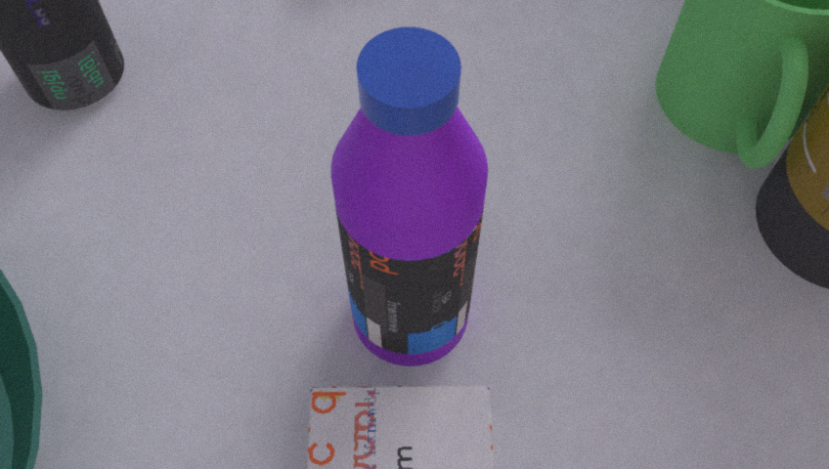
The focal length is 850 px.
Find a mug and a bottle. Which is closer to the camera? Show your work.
Mug: at (743, 72), depth ≈ 38.8 cm
Bottle: at (410, 198), depth ≈ 26.7 cm
Depths: 26.7 < 38.8
Closer to the camera: bottle
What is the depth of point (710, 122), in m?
0.424
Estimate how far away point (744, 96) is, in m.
0.399
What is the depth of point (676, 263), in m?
0.405
